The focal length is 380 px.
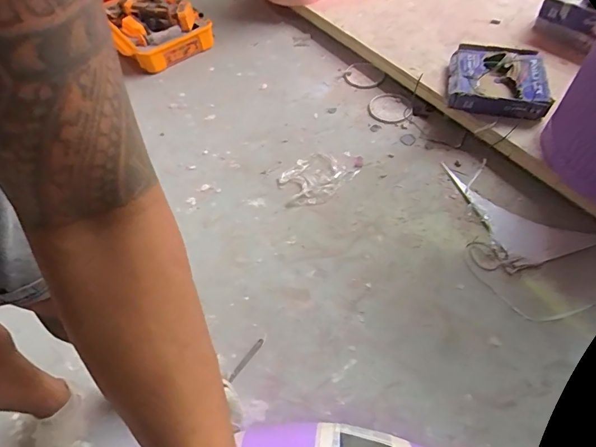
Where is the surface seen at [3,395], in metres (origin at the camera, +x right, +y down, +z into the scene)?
(-0.498, 0.291, 0.646)

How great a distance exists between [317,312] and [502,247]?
0.515m

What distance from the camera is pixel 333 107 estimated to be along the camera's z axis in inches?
53.61

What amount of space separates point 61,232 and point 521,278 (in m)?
1.022

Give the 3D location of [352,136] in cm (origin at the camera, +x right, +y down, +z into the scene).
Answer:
(18.0, -28.8, 127.2)

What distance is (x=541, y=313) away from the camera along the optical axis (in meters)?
0.909

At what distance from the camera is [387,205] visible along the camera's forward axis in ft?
3.688

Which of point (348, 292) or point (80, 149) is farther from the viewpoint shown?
point (348, 292)

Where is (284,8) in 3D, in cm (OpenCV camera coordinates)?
(-5.8, -94.9, 168.7)

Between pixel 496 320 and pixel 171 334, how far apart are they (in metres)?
0.882

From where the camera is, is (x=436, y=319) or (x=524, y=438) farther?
(x=436, y=319)

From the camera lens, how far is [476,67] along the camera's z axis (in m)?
1.231

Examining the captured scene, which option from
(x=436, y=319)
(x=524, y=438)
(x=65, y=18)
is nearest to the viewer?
(x=65, y=18)

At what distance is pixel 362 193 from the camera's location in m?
1.153

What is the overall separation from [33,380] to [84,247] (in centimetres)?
63.1

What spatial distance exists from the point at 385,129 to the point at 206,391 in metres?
1.154

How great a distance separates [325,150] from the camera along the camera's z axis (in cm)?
125.1

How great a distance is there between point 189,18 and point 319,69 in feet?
1.778

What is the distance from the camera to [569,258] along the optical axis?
38.45 inches

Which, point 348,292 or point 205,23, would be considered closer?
point 348,292

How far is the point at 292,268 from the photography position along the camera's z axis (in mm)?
1005

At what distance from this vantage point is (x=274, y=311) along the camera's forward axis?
0.951m

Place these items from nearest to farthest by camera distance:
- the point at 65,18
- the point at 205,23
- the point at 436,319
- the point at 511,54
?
1. the point at 65,18
2. the point at 436,319
3. the point at 511,54
4. the point at 205,23
